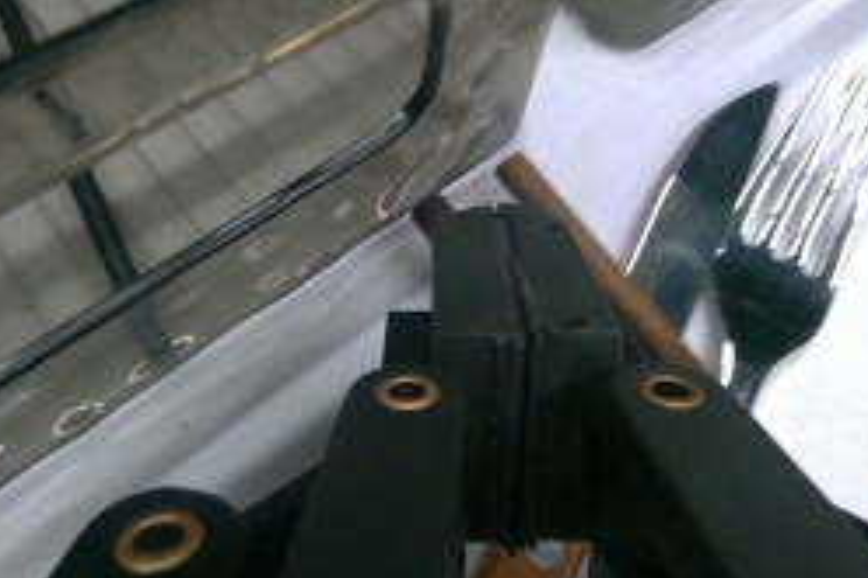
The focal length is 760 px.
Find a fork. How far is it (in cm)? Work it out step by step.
Position in the image: (806, 201)
Edges: (735, 205), (847, 255)
Size in the image = sqrt((847 - 735)^2 + (255 - 205)^2) = 123 px
Physical size: about 2.5 cm
Depth = focal length * physical size / size in the image = 760 * 2.5 / 123 = 15.4 cm
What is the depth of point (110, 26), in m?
0.07
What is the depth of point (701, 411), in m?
0.07
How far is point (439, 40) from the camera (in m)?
0.11
